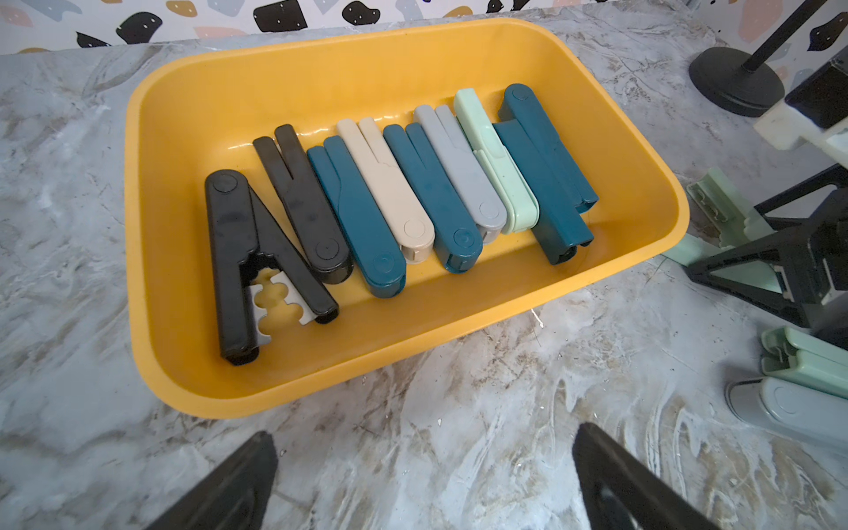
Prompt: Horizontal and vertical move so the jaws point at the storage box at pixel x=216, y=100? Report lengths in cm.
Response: left 15.7 cm, up 9.8 cm

